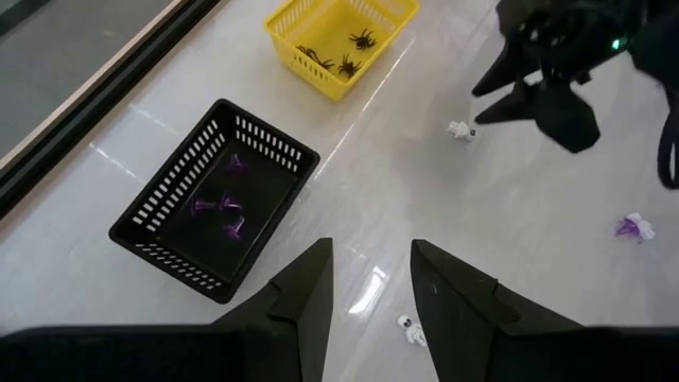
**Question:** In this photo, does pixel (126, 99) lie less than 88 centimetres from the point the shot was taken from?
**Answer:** Yes

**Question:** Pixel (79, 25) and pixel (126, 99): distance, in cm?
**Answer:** Approximately 129.1 centimetres.

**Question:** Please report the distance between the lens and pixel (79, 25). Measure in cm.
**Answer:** About 126.9 centimetres from the camera.

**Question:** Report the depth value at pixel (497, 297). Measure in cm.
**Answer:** 6.8 centimetres from the camera.

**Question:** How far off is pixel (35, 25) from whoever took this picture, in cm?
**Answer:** The depth is 124.4 centimetres.

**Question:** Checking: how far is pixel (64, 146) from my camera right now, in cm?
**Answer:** Pixel (64, 146) sits about 33.1 centimetres away.

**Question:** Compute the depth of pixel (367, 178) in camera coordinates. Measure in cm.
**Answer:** It's roughly 38.2 centimetres from the lens.

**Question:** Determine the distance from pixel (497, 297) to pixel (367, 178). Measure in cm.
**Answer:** It comes to 31.6 centimetres.

